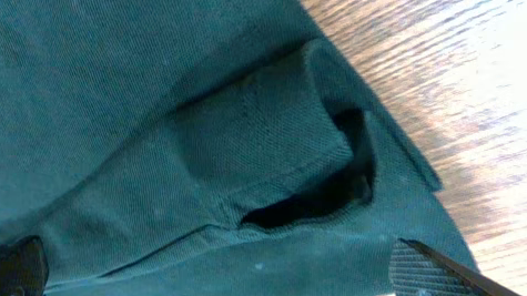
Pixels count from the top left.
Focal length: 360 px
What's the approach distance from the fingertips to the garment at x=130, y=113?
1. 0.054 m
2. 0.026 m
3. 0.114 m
1.
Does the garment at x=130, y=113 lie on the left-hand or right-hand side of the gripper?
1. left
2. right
1.
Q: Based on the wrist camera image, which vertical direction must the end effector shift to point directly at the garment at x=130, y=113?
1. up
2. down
1.
